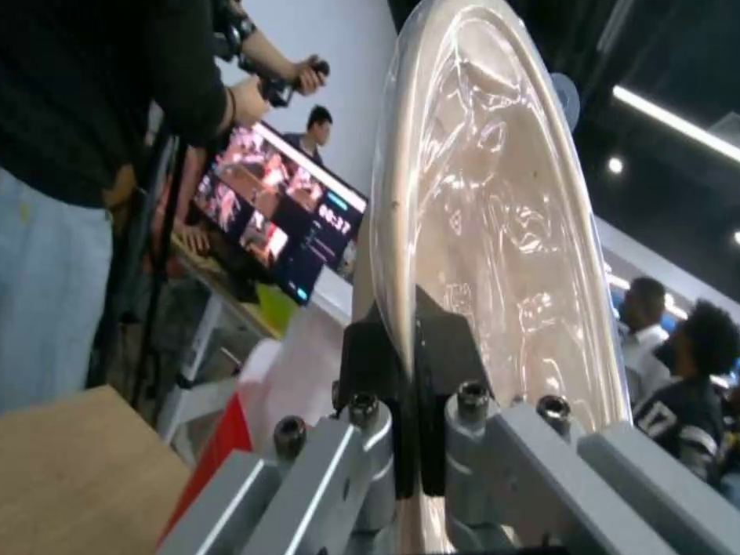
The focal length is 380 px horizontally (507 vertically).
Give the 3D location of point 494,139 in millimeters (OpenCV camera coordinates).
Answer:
(63, -52, 195)

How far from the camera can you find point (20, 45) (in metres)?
0.612

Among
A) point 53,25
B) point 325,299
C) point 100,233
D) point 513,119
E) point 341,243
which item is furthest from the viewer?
point 341,243

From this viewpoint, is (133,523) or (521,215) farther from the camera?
(133,523)

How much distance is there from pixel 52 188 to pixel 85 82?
0.155 m

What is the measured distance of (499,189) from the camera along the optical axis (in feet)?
0.662

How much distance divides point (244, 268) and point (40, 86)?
30.95 inches

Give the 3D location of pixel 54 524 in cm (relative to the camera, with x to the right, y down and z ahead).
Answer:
(-32.0, 18.7, 38.8)

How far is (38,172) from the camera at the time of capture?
2.207ft

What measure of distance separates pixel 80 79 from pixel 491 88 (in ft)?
2.487

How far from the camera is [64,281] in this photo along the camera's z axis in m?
0.726

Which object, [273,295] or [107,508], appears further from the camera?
[273,295]

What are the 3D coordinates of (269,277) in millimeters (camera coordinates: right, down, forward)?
(-350, 3, 1356)

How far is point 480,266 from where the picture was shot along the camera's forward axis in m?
0.200

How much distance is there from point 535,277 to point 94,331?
0.938 meters

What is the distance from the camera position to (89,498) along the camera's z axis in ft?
1.425

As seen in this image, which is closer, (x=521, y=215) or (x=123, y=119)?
(x=521, y=215)

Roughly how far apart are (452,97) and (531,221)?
0.232 feet

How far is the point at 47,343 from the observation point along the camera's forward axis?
750 millimetres

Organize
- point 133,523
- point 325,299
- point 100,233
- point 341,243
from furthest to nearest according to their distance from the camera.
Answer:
point 341,243
point 100,233
point 133,523
point 325,299

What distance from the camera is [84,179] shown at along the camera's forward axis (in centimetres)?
72.1

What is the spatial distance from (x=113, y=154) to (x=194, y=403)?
0.939 meters

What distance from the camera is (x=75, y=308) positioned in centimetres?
76.4
